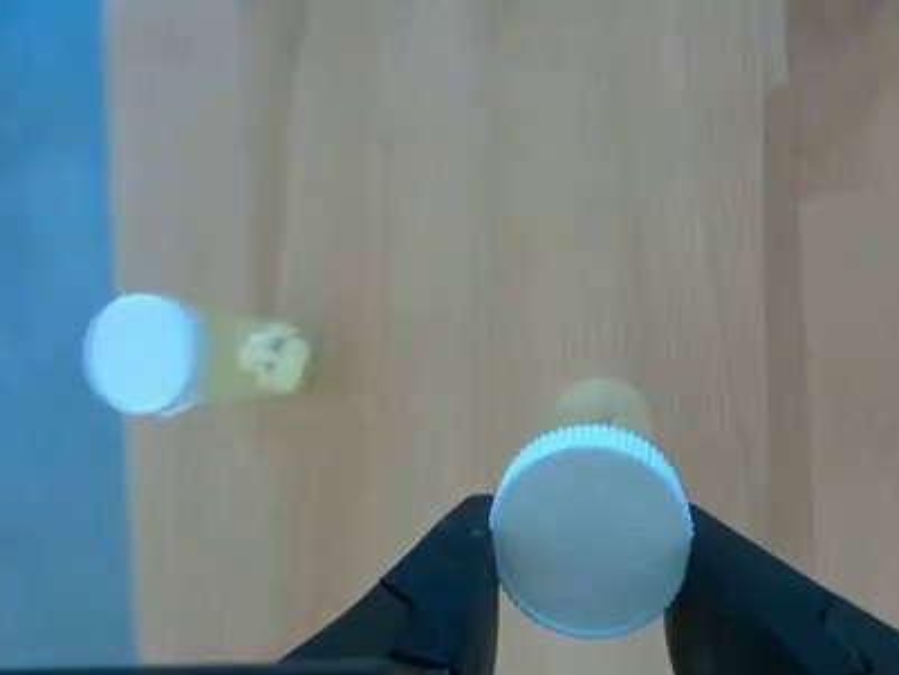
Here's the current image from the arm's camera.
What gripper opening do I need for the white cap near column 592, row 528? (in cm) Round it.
2 centimeters
